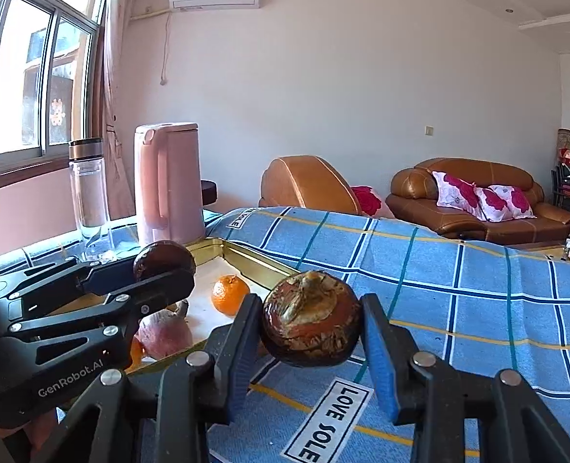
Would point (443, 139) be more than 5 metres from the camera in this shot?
No
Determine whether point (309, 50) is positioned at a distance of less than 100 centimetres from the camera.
No
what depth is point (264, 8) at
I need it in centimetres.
Roughly 209.3 centimetres from the viewpoint.
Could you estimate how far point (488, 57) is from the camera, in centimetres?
238.1 centimetres.
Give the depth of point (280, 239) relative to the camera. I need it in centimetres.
I'd say 50.0 centimetres.
